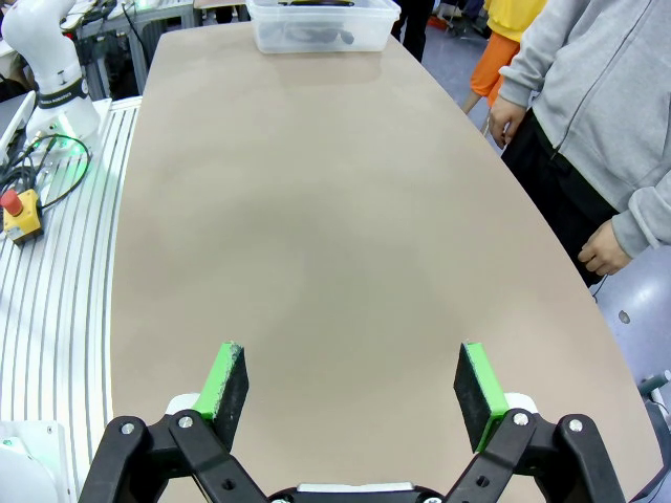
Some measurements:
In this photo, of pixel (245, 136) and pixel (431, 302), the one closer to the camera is pixel (431, 302).
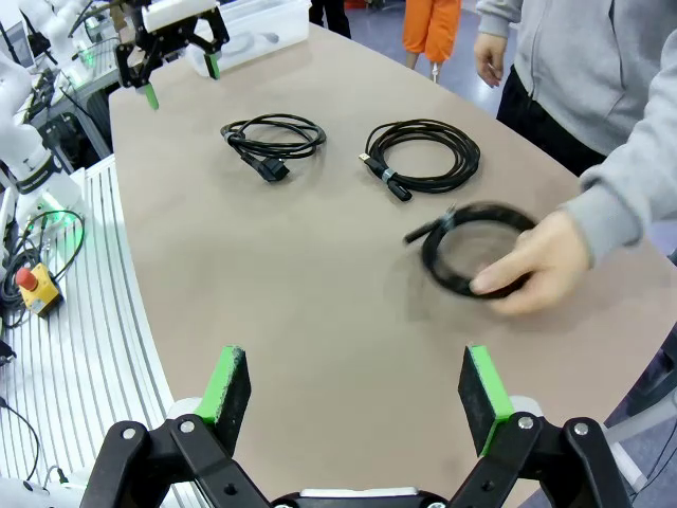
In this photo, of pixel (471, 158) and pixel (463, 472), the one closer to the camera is pixel (463, 472).
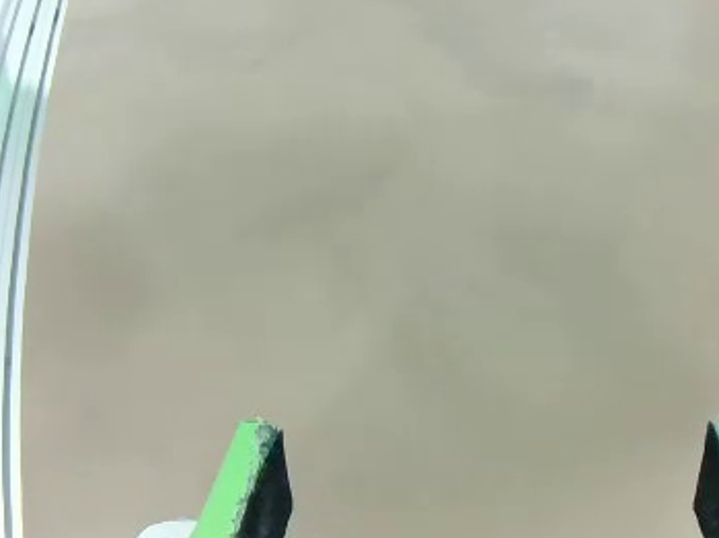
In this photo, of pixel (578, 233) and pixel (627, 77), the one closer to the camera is pixel (578, 233).
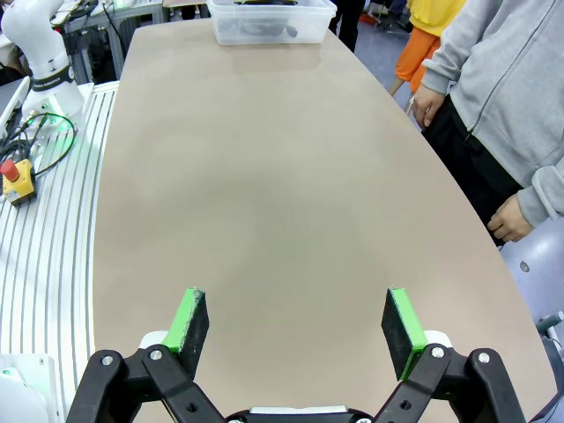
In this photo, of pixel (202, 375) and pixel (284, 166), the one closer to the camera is pixel (202, 375).
